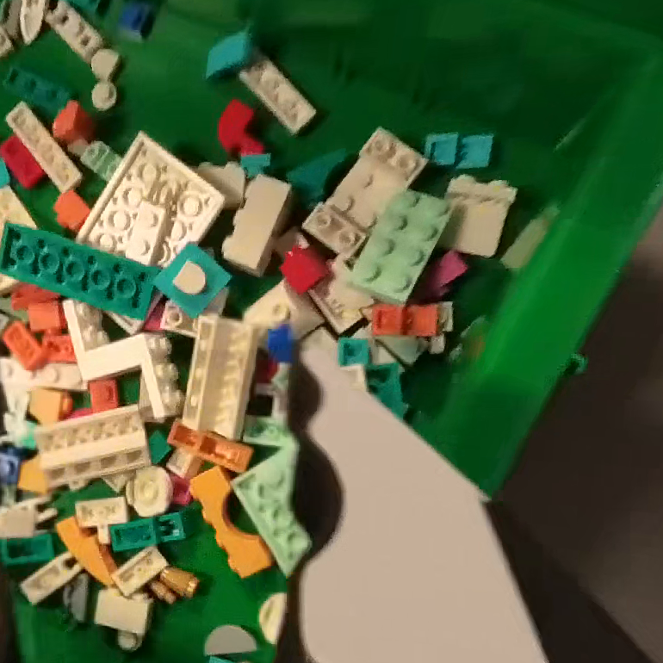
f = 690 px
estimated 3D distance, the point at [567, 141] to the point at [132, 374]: 0.13 m
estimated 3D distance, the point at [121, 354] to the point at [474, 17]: 0.12 m
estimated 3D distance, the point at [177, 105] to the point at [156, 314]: 0.06 m
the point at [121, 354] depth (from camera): 0.19 m
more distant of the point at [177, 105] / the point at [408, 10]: the point at [177, 105]
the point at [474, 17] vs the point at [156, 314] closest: the point at [474, 17]
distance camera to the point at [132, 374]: 0.20 m
